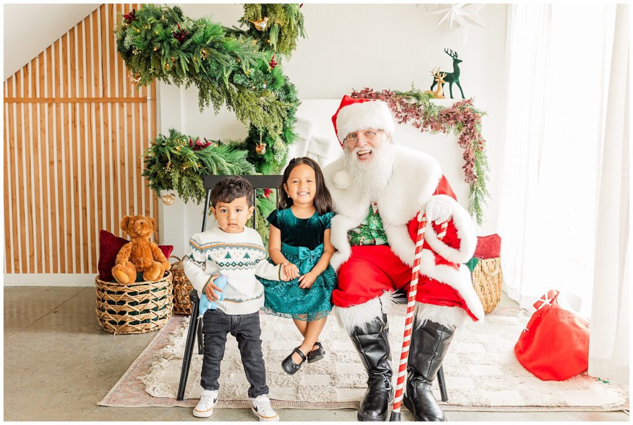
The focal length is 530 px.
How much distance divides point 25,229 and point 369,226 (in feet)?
11.2

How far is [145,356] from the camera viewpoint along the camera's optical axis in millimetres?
2693

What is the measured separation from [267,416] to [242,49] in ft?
6.58

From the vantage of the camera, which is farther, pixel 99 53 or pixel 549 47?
pixel 99 53

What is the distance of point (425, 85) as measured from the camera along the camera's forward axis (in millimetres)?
4207

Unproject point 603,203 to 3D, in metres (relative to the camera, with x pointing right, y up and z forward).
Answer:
(1.12, 0.03, 2.06)

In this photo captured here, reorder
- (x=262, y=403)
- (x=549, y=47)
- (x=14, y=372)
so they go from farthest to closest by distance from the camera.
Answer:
(x=549, y=47) > (x=14, y=372) > (x=262, y=403)

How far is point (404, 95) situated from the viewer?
4.04 m

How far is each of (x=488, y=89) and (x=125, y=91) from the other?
2.91 m

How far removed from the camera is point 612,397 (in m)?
2.20

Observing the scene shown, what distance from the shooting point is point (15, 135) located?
14.2 feet

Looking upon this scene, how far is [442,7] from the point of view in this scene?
13.4 feet

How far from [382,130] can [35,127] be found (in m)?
3.30

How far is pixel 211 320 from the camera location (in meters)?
2.05

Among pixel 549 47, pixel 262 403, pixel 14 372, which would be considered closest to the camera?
pixel 262 403

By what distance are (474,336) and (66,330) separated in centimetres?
239

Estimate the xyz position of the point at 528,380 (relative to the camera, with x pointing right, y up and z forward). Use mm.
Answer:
(959, -759, 2393)

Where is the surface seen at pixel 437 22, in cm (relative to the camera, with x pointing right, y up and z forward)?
(96, 150, 418)

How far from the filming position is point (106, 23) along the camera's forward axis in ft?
14.0

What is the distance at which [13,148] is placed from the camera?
4332mm

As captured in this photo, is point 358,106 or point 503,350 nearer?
point 358,106

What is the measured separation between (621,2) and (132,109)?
351 centimetres

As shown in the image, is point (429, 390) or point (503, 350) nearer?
point (429, 390)
